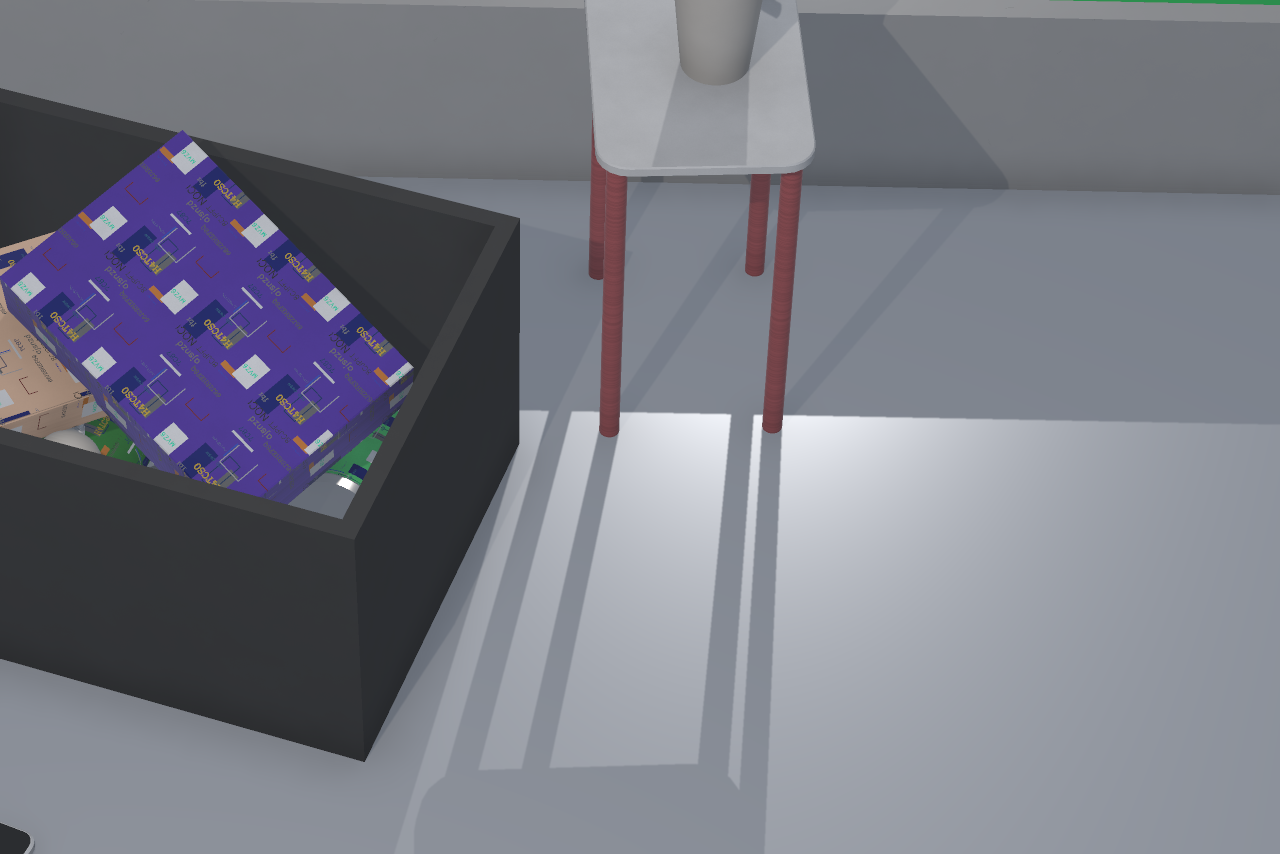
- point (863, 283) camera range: 2.68 m
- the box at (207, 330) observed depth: 2.31 m
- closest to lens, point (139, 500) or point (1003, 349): Point (139, 500)
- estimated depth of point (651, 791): 2.35 m
